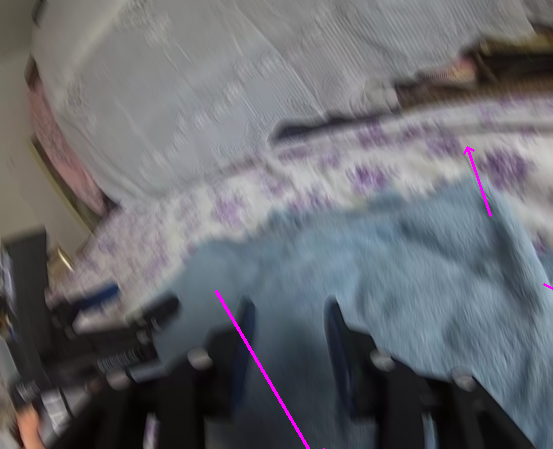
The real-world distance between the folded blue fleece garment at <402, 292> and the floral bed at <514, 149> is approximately 191 mm.
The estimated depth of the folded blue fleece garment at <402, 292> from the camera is 142 mm.
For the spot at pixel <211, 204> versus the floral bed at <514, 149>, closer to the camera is the floral bed at <514, 149>.
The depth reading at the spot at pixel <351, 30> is 384 mm.
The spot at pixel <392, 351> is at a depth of 116 mm.
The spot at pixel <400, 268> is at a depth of 158 mm.
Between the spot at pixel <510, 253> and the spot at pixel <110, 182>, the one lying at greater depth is the spot at pixel <110, 182>.
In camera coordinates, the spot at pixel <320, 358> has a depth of 132 mm.
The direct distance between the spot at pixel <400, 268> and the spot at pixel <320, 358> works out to 74 mm.
